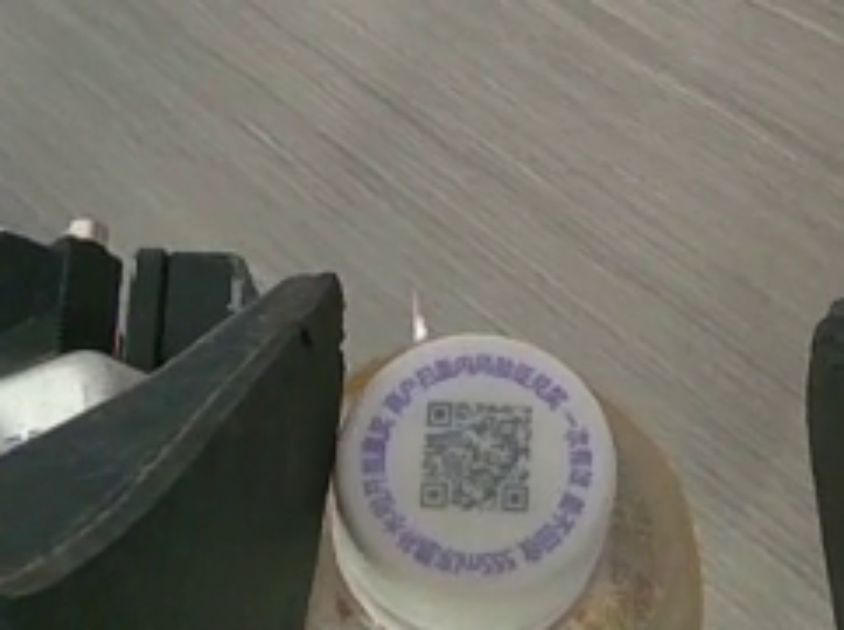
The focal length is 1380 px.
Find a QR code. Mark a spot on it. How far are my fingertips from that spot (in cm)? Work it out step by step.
Where the fingertips would meet: at (567, 325), depth ≈ 14.9 cm
QR code: at (474, 439), depth ≈ 14.5 cm
Ahead = object depth - fingertip depth = 14.5 - 14.9 = -0.4 cm
Right of the fingertips ≈ -1.0 cm
Down from the fingertips ≈ 1.1 cm
Straight-line distance = √(ahead² + right² + down²) = √((-0.4)² + (-1.0)² + 1.1²) = 1.5 cm
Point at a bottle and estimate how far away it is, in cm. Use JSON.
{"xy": [506, 607], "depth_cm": 14.1}
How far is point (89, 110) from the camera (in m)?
0.605
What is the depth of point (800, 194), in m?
0.411
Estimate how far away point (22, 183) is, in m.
0.626
